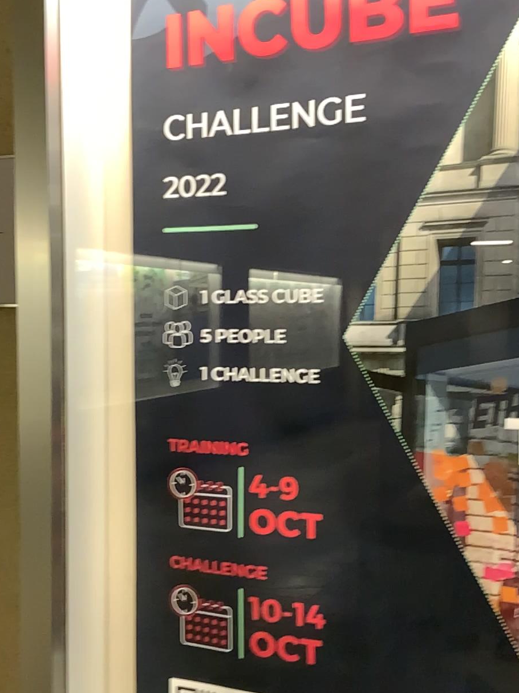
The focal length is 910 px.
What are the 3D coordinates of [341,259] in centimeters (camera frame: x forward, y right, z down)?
(107, 10, -10)

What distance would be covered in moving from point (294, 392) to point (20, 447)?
1.09 feet

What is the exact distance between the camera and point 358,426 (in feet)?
3.51

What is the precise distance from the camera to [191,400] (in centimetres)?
115

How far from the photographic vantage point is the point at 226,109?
1.12 metres

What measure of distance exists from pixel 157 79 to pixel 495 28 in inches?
16.4

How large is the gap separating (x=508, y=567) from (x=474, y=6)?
606 millimetres

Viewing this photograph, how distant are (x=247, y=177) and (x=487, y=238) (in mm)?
299

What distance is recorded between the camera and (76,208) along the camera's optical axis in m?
1.17

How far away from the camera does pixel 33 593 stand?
1.11 metres

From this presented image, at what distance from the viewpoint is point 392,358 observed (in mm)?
1042

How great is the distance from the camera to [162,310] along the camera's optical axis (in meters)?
1.16

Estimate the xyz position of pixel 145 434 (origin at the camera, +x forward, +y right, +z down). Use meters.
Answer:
(1.17, -0.15, 0.11)

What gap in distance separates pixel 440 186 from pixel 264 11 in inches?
12.0

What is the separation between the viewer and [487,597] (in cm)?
101

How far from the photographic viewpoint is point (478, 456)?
1009mm

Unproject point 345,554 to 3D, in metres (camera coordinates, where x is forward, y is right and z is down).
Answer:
(1.08, 0.10, 0.25)
